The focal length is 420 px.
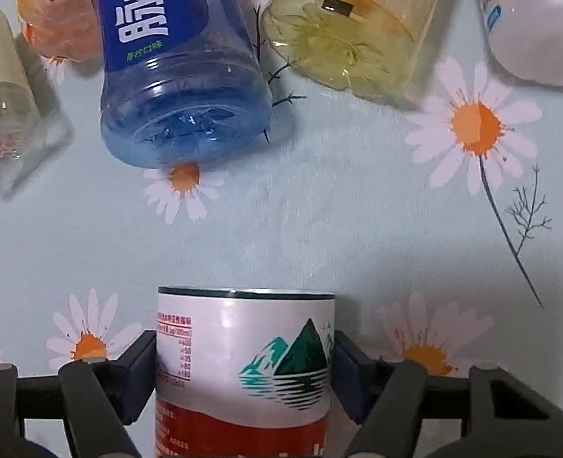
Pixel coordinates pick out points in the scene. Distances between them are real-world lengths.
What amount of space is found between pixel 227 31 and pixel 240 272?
0.311ft

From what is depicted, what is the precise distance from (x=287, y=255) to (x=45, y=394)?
0.362 feet

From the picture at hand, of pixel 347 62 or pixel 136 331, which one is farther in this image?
pixel 136 331

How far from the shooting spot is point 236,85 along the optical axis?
0.441ft

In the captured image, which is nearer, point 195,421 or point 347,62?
point 195,421

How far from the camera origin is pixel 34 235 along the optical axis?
0.665 feet

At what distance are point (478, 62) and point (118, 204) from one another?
17.7 cm

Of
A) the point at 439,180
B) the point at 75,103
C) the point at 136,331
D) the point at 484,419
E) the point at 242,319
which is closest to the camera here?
the point at 484,419

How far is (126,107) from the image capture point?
0.131m

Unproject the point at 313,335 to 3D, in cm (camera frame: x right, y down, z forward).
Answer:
(0.9, 2.8, 11.0)

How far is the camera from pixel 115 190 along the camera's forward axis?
0.634 ft

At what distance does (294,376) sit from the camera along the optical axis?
0.346ft

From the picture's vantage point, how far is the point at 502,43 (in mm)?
135

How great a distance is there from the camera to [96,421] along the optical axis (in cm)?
6.5

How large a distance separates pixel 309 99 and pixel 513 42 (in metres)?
0.089

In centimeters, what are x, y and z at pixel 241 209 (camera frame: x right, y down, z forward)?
(-1.6, -0.8, 17.8)

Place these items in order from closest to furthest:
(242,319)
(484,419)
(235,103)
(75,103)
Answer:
(484,419) < (242,319) < (235,103) < (75,103)

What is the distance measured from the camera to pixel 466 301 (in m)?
0.155

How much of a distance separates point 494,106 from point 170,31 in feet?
0.427

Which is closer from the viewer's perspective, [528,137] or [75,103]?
[528,137]

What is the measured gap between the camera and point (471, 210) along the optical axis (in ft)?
0.517

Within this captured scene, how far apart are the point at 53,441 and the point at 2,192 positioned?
0.146m

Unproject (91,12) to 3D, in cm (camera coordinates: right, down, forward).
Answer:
(-8.7, -10.3, 16.8)
